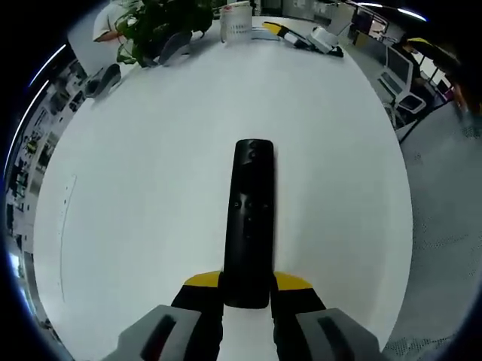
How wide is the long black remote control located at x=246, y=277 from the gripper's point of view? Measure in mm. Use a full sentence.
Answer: The physical width of the long black remote control located at x=246, y=277 comes out to 36 mm.
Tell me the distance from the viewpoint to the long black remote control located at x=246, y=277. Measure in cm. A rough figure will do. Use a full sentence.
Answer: From where the picture was taken, the long black remote control located at x=246, y=277 is about 10 cm away.
